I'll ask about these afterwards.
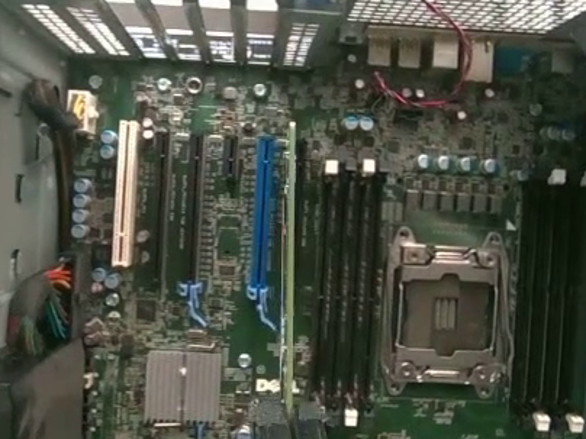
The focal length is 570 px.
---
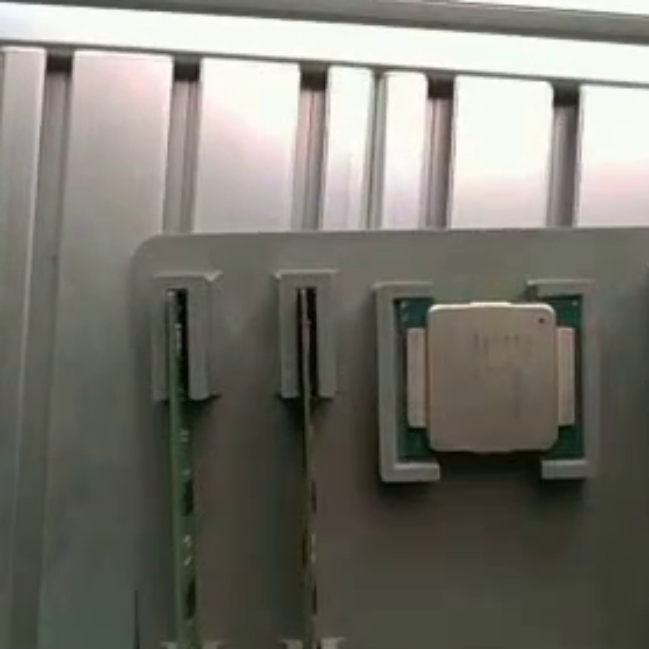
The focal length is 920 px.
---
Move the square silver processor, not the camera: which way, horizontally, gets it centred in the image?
left
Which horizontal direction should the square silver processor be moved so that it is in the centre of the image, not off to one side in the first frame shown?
right
